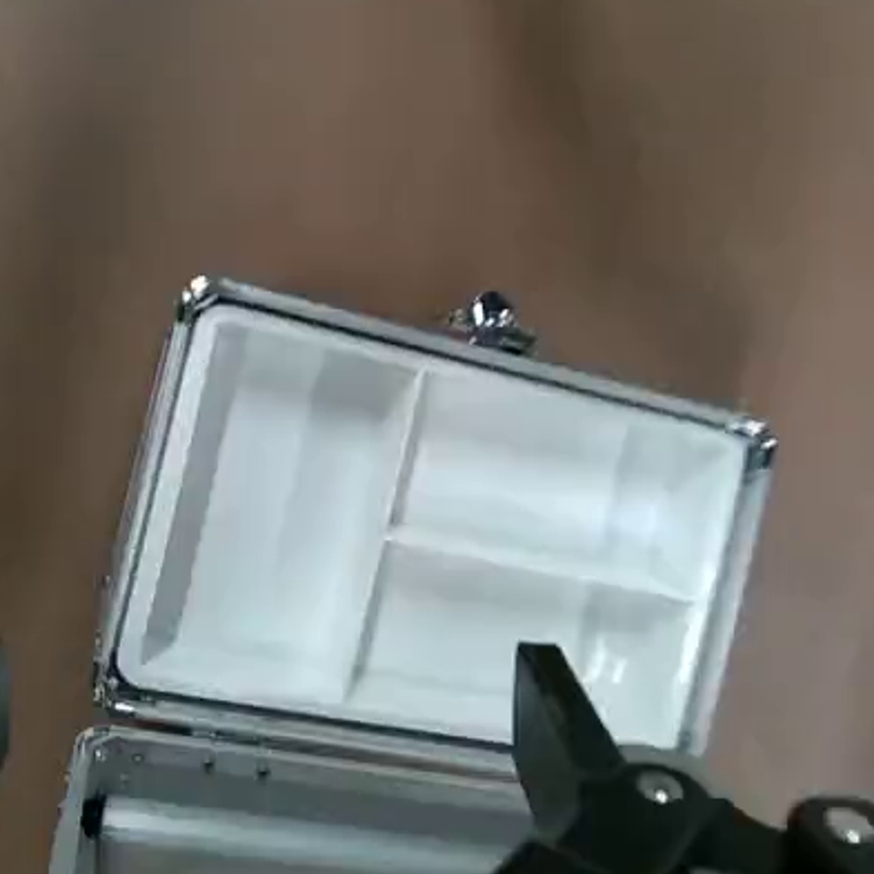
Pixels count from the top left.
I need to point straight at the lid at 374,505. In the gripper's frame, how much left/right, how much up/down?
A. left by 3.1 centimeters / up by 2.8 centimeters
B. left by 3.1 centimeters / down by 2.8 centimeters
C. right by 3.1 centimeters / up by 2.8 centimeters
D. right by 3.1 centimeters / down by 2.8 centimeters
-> D.
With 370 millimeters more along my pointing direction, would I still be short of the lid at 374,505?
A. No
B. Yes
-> A.
